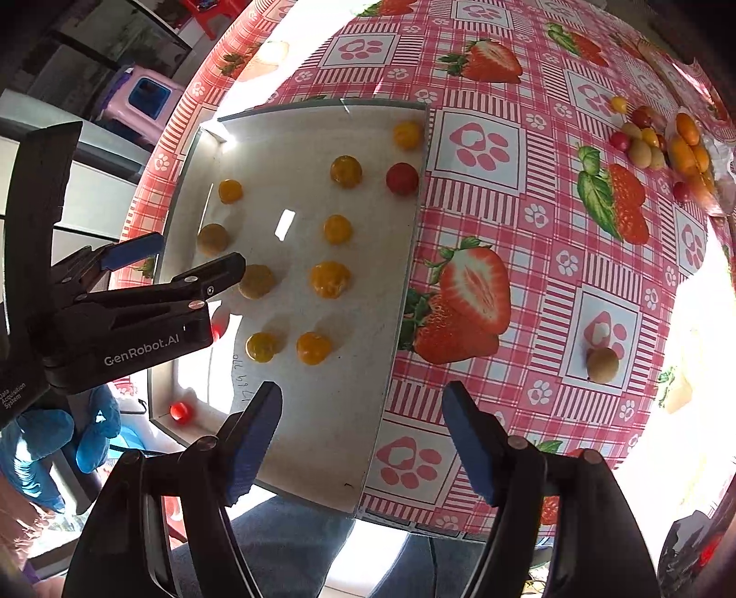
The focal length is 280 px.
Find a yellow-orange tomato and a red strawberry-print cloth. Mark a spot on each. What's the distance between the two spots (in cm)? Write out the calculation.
Yellow-orange tomato: pixel (328, 277), depth ≈ 19.2 cm
Red strawberry-print cloth: pixel (504, 164), depth ≈ 17.9 cm
Gap in the image plane ≈ 16.3 cm
Depth gap = 19.2 − 17.9 = 1.3 cm
Distance = √(gap in the image plane² + depth gap²) = √(16.3² + 1.3²) = 16.4 cm
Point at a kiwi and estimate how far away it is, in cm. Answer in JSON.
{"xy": [213, 239], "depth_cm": 21.3}
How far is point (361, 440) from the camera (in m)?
0.205
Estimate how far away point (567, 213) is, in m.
0.168
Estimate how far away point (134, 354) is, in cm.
9.8
